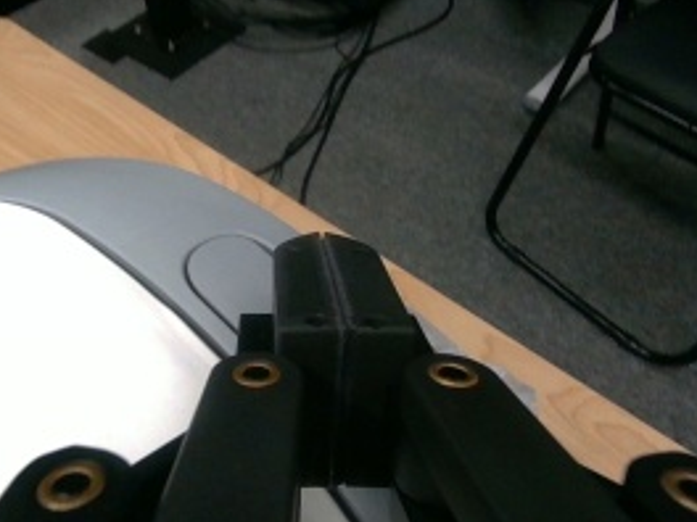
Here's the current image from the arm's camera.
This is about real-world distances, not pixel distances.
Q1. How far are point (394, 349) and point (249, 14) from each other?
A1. 176 cm

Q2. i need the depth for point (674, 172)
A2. 138 cm

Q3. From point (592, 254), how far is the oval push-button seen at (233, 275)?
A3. 123 cm

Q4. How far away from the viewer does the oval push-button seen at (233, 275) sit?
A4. 12 cm

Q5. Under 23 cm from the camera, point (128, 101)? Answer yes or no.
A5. No

